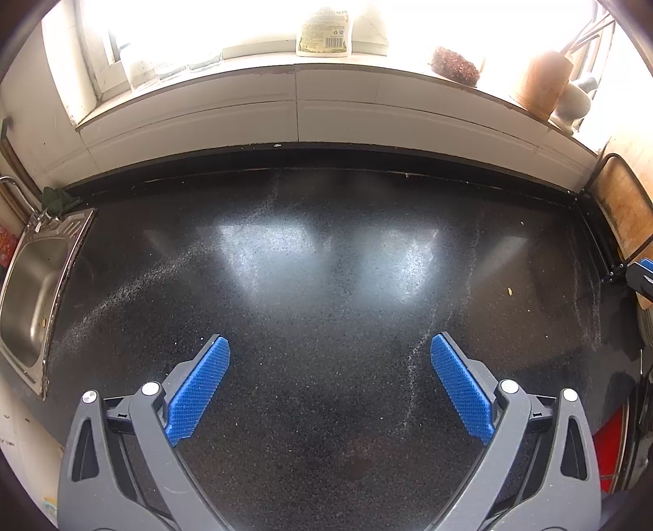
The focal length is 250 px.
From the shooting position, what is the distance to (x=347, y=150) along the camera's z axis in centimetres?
35.9

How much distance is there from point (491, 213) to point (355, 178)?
0.798 ft

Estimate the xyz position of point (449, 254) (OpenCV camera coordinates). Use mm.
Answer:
(166, -14, 311)

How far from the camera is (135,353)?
0.739 feet

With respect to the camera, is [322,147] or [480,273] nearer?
[480,273]

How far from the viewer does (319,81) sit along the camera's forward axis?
0.273m

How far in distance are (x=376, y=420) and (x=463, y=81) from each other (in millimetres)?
444

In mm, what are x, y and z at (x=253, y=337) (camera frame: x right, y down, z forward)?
(-78, 76, 250)

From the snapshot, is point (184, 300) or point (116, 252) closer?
point (184, 300)

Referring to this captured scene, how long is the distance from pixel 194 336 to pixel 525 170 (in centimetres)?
62.9

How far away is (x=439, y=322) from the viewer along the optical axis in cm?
26.3

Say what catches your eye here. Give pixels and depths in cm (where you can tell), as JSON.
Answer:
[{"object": "black speckled counter", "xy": [327, 253], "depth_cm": 30.5}, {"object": "steel sink", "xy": [29, 286]}]

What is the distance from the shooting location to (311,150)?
360mm

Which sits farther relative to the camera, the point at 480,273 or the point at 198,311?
the point at 480,273

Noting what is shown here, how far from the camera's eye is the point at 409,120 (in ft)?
1.050

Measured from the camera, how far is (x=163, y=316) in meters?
0.253

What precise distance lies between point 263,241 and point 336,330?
144mm

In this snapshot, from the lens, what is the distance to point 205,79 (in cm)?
24.8
